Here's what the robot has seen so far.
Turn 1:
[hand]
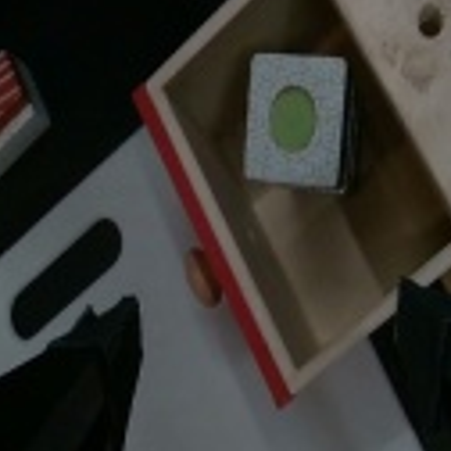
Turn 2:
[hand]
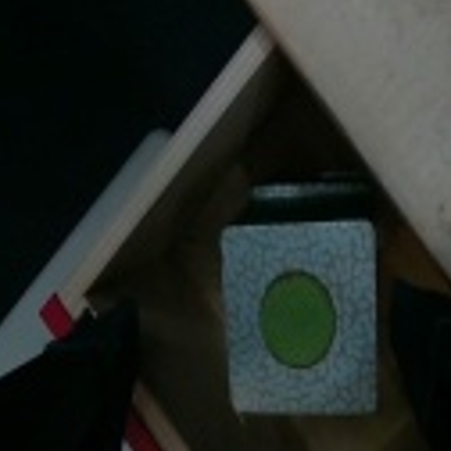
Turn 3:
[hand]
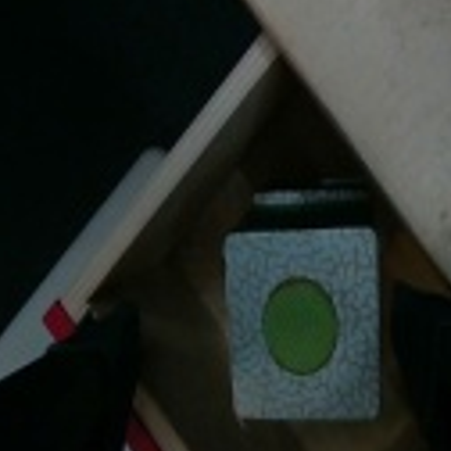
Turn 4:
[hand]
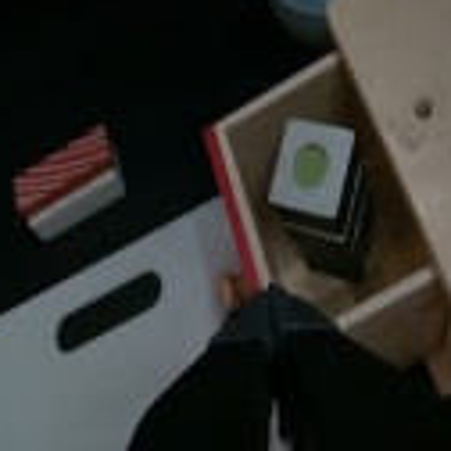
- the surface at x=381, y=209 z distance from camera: 34 centimetres
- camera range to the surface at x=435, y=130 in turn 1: 19 centimetres
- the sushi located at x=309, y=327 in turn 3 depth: 14 centimetres
